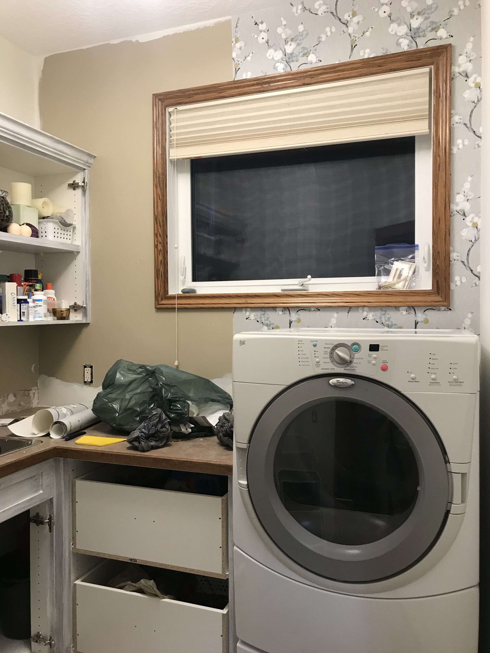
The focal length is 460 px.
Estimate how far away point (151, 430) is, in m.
1.603
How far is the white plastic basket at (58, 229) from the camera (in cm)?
206.4
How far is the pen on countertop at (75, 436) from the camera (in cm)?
173.6
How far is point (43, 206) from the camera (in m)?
2.076
